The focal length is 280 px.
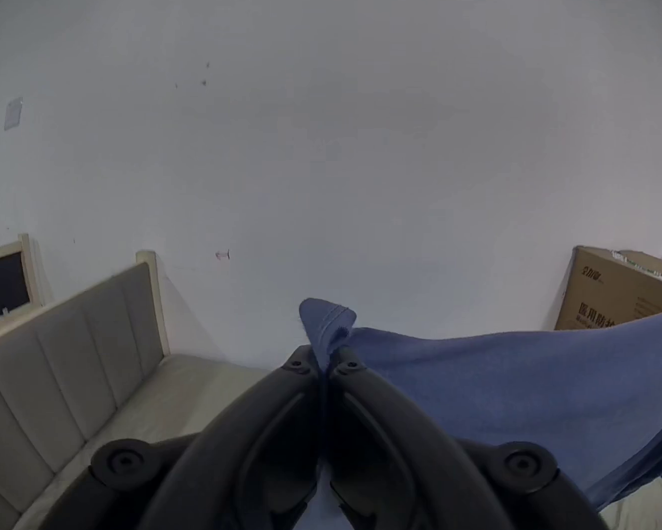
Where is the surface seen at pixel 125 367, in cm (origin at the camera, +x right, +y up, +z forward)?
(-60.4, -32.7, 67.5)

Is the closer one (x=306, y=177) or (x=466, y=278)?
(x=306, y=177)

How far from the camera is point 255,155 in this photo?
0.76 m

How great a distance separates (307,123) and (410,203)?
0.38 meters

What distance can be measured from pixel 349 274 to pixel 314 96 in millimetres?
536

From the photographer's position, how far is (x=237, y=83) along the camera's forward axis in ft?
2.29

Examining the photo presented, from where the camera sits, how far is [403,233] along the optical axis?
2.676 ft

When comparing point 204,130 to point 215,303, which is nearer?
point 204,130

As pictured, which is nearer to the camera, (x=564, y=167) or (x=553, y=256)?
(x=564, y=167)

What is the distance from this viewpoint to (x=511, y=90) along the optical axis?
2.186ft

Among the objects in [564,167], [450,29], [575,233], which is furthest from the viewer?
[575,233]

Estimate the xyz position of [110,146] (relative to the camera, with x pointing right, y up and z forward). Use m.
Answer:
(-0.800, 0.398, 0.755)

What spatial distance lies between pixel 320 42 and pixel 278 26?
148 millimetres

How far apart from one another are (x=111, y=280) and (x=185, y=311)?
311mm

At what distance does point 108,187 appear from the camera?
79.9 cm

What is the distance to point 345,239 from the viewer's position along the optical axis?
0.83 m

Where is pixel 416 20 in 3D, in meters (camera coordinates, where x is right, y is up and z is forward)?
(0.271, 0.732, 0.618)

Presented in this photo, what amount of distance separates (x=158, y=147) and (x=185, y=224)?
0.28 m

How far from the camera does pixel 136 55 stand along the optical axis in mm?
657

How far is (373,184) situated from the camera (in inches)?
30.62

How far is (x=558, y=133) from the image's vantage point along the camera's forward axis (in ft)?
2.27

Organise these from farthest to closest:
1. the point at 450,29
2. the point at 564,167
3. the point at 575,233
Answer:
the point at 575,233, the point at 564,167, the point at 450,29

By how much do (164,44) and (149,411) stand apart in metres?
1.17
